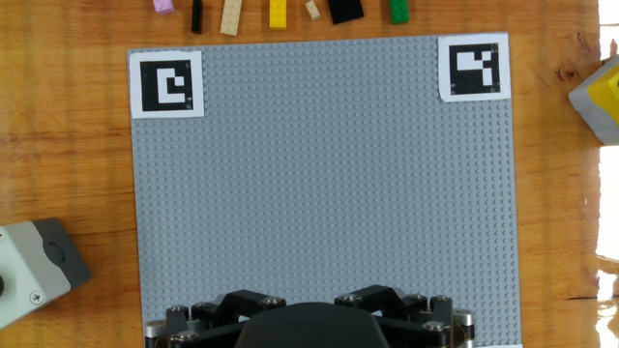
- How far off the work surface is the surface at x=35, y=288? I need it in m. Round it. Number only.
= 0.10
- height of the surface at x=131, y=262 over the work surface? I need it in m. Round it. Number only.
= 0.00
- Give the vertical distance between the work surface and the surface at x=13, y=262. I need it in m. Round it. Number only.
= 0.10
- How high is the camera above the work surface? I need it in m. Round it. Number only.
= 0.44
